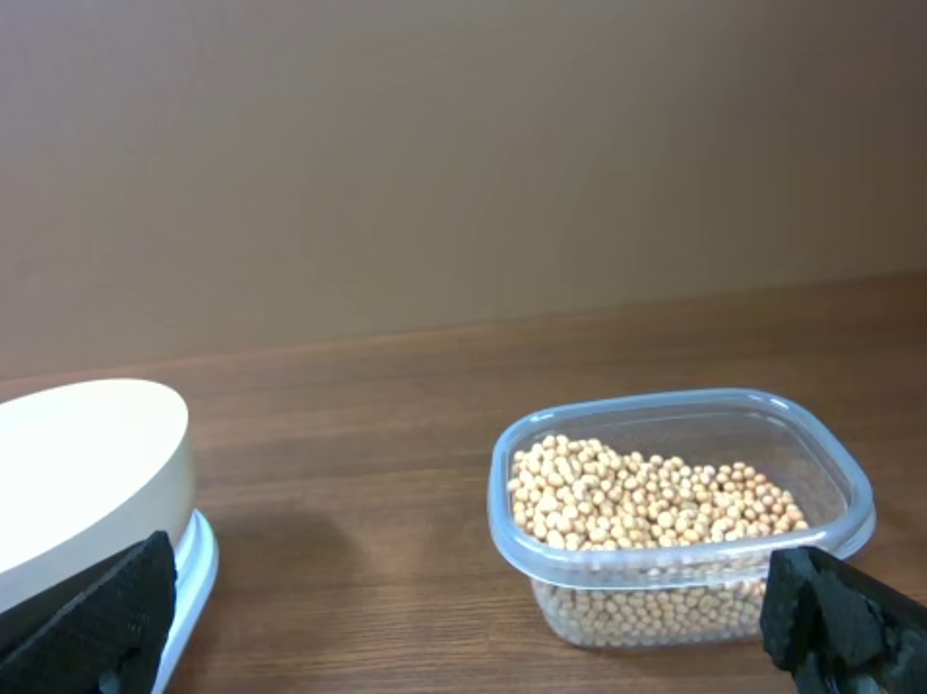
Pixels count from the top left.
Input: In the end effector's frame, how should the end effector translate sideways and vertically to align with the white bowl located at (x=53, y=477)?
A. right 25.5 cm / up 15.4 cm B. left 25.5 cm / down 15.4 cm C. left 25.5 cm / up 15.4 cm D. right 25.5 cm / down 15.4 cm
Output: B.
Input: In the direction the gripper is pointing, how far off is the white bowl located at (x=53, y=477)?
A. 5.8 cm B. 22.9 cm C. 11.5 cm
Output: B.
